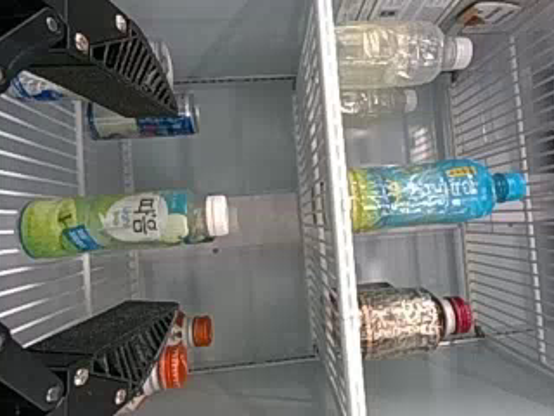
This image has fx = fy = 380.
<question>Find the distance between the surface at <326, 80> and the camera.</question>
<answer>Roughly 300 mm from the viewpoint.</answer>
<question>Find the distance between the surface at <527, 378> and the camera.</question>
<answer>Roughly 452 mm from the viewpoint.</answer>
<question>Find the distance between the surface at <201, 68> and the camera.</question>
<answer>Roughly 575 mm from the viewpoint.</answer>
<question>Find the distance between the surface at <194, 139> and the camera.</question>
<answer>Roughly 647 mm from the viewpoint.</answer>
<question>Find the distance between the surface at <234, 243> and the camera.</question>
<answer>Roughly 636 mm from the viewpoint.</answer>
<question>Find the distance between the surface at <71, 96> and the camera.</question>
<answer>Roughly 365 mm from the viewpoint.</answer>
